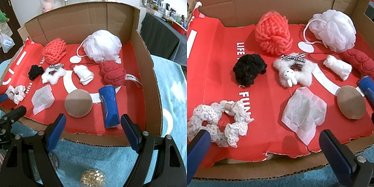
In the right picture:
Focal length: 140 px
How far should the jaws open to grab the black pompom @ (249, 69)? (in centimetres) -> 4.4
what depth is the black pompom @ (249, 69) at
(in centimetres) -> 16.4
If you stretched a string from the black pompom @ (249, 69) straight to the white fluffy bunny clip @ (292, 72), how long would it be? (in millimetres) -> 54
